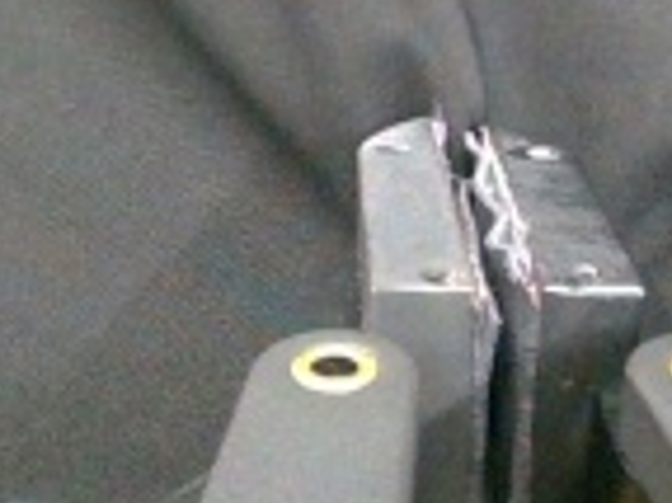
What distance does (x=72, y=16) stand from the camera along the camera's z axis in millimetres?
161

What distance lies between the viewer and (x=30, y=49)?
0.159 metres

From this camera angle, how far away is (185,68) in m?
0.160

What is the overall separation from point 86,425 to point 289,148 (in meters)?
0.051

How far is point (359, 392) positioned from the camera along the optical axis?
0.076 metres

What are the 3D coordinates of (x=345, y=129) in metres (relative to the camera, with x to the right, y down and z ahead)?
(0.001, -0.018, 0.150)

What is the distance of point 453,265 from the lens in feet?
0.294

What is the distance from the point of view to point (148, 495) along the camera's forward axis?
0.391 ft

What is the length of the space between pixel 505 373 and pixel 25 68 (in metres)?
0.099

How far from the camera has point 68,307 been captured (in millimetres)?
135

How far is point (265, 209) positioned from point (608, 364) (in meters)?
0.072

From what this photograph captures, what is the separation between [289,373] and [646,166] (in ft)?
0.261

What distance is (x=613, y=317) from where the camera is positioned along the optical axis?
84 mm

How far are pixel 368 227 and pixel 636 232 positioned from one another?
2.27 inches

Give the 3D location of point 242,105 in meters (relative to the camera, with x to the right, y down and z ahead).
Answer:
(-0.014, -0.023, 0.157)

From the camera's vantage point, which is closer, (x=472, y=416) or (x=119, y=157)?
(x=472, y=416)

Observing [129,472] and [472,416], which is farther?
[129,472]

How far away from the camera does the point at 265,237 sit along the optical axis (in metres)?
0.145

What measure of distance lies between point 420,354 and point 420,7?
3.27 inches

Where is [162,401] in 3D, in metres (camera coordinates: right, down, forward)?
(-0.021, 0.018, 0.127)
